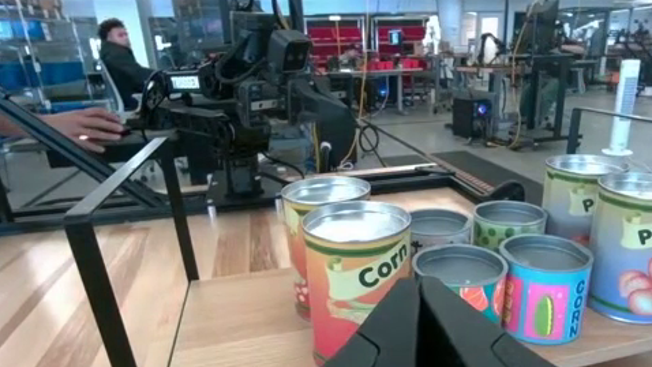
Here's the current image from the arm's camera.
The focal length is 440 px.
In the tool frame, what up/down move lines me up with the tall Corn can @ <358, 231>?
4.3 centimetres down

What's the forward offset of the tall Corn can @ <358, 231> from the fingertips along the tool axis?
15.4 centimetres

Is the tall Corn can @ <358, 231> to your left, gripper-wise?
yes

